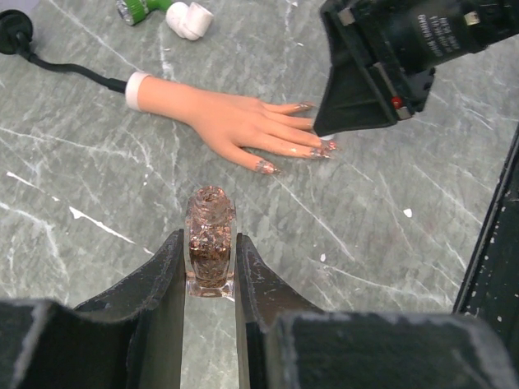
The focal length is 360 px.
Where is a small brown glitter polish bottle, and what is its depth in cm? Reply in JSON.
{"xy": [209, 224], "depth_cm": 13.4}
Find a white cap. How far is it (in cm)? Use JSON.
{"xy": [190, 18], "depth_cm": 47.5}
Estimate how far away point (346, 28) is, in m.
0.231
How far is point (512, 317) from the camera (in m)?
0.340
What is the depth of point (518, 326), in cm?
33.6
